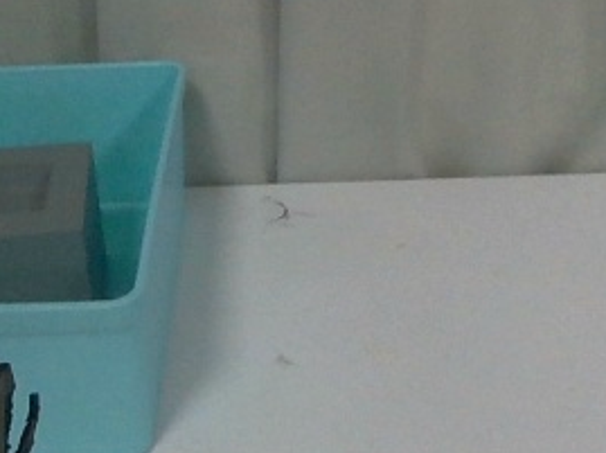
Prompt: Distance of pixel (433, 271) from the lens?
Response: 21.3 in

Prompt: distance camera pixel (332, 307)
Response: 20.2 in

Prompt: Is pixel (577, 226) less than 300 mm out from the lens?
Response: no

